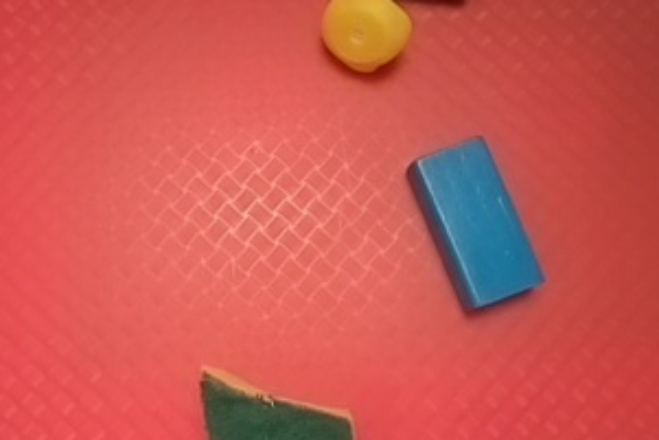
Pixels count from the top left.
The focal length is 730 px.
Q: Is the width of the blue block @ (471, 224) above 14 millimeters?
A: Yes
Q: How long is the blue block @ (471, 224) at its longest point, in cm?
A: Around 6 centimeters
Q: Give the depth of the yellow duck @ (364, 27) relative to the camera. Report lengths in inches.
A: Around 11 inches
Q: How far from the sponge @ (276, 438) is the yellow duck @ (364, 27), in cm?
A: Around 16 centimeters
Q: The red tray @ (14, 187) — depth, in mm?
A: Around 298 millimeters
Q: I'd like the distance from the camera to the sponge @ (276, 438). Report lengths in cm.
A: Around 26 centimeters
